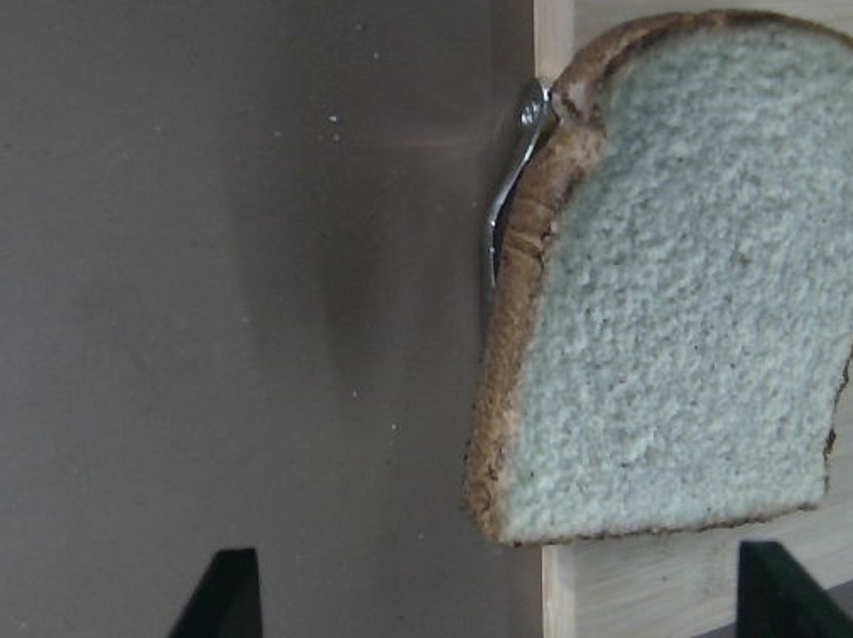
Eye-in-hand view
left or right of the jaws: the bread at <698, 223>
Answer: right
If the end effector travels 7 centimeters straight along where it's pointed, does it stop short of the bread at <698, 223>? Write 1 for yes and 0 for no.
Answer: 0
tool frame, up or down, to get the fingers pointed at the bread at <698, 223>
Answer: up
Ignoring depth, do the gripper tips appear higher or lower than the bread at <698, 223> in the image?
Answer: lower
